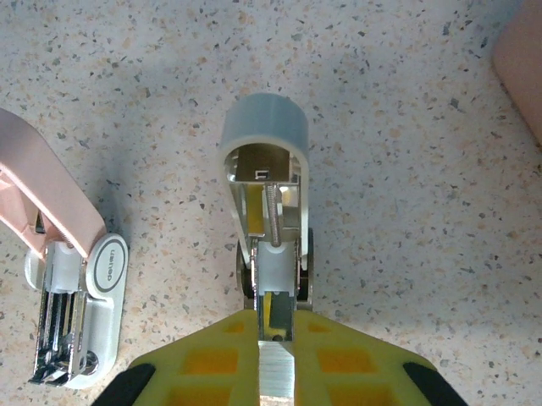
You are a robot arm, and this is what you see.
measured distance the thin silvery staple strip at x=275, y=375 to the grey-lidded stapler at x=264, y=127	9 centimeters
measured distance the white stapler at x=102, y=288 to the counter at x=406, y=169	13 centimeters
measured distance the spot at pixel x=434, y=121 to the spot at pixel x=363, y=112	3 centimeters
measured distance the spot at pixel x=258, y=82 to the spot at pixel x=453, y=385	15 centimeters
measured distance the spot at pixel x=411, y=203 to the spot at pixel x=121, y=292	13 centimeters
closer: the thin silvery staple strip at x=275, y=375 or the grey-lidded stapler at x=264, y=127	The grey-lidded stapler
